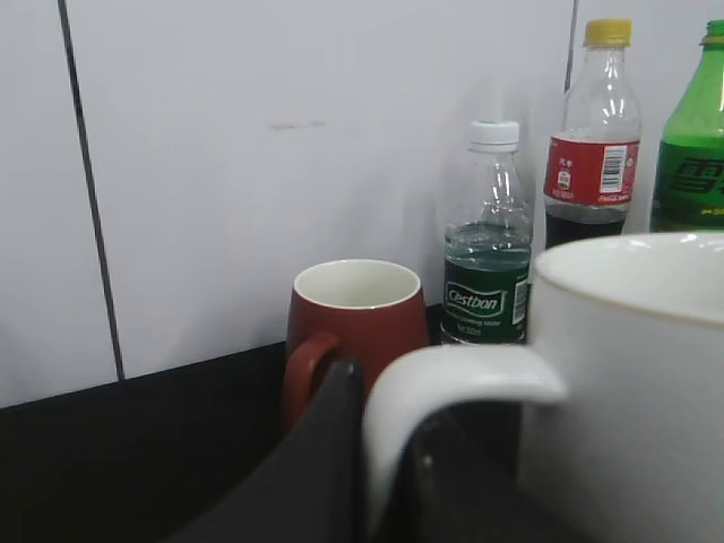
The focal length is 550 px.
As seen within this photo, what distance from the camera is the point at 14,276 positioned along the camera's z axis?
0.20 meters

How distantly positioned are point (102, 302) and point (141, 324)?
0.054 ft

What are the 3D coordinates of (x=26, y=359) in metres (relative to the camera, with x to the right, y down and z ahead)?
(-0.122, 0.039, 0.205)

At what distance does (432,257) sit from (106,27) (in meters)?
0.16

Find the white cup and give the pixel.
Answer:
(634, 375)

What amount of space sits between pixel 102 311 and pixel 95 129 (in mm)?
68

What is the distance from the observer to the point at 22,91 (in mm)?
184

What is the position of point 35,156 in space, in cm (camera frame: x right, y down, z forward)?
(-11.1, -3.3, 19.1)

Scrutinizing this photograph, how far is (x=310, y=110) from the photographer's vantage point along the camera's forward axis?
0.22 meters

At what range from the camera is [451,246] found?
0.688 feet

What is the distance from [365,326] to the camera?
0.17m

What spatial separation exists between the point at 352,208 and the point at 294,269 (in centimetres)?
3.7

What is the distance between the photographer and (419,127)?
24.6cm

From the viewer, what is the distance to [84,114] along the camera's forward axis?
0.19m

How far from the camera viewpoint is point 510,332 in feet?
0.68
